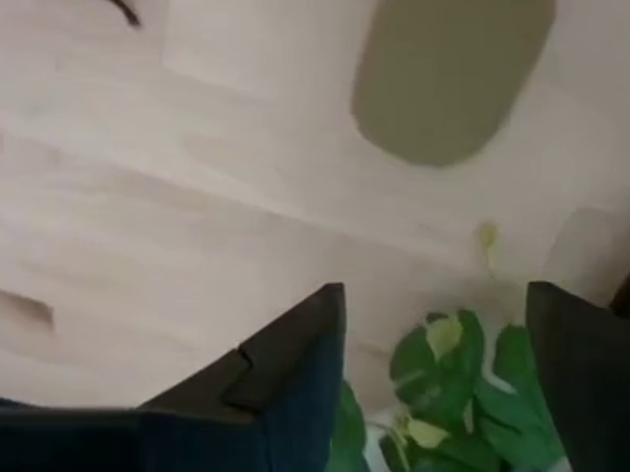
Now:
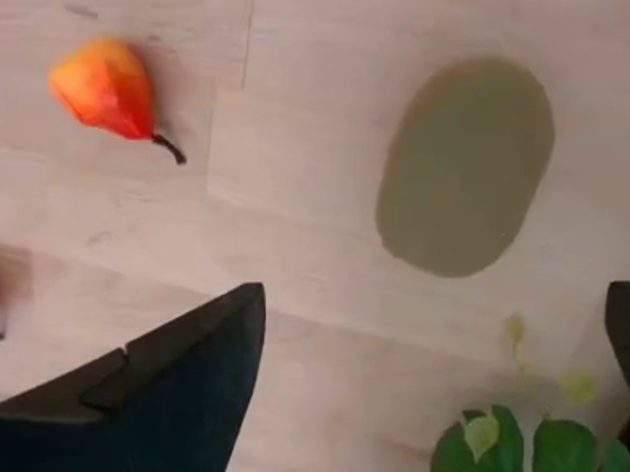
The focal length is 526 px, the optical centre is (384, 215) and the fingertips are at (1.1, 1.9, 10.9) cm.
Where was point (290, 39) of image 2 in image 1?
out of view
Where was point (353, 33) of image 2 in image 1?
out of view
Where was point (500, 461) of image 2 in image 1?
[460, 362]
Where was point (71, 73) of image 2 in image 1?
out of view
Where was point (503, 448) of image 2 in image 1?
[464, 350]
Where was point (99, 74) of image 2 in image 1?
out of view
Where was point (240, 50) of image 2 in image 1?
out of view
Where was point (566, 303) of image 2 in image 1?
[542, 208]
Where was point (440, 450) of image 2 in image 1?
[401, 350]
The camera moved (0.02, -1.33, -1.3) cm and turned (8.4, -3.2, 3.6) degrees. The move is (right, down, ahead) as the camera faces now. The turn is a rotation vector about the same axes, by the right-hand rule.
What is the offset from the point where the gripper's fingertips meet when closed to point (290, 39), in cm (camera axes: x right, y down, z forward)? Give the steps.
In image 1: out of view, so can't triangulate
Depth by eye ≈ 18.6 cm
Right of the camera = (x − centre x) × depth ÷ focal length = (290 − 384) × 18.6 ÷ 526 = -3.3 cm
Down from the camera = (y − centre y) × depth ÷ focal length = (39 − 215) × 18.6 ÷ 526 = -6.2 cm
From the fingertips = (right, down, depth) − fingertips = (-3.3, -6.2, 18.6) − (1.1, 1.9, 10.9) = (-4.4, -8.1, 7.7) cm
Between the fingers? no
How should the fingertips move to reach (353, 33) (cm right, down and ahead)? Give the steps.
In image 1: out of view, so can't triangulate
Depth by eye ≈ 18.3 cm
Right of the camera = (x − centre x) × depth ÷ focal length = (353 − 384) × 18.3 ÷ 526 = -1.1 cm
Down from the camera = (y − centre y) × depth ÷ focal length = (33 − 215) × 18.3 ÷ 526 = -6.3 cm
From the fingertips = (right, down, depth) − fingertips = (-1.1, -6.3, 18.3) − (1.1, 1.9, 10.9) = (-2.2, -8.2, 7.4) cm
Between the fingers? no
